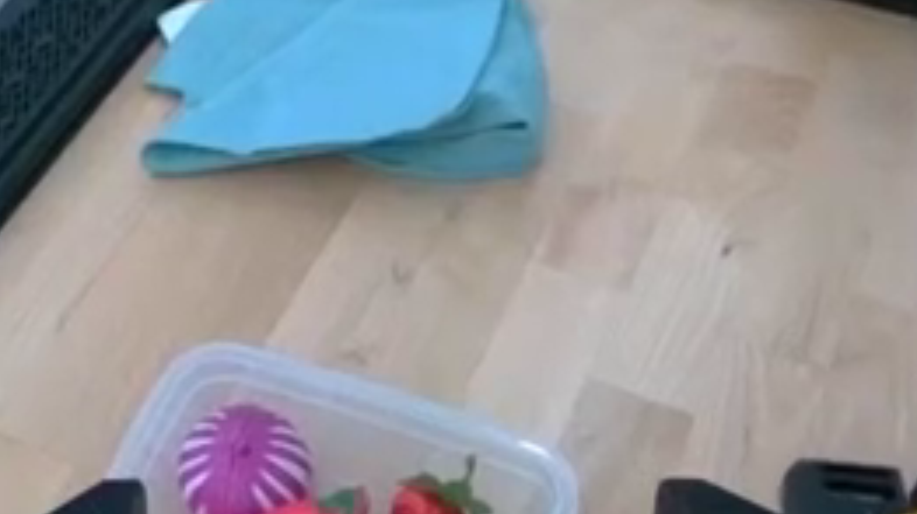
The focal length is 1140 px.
Query: Let's figure out how wide the purple-and-white striped ball is. In m, please. No need to be exact.
Result: 0.05 m
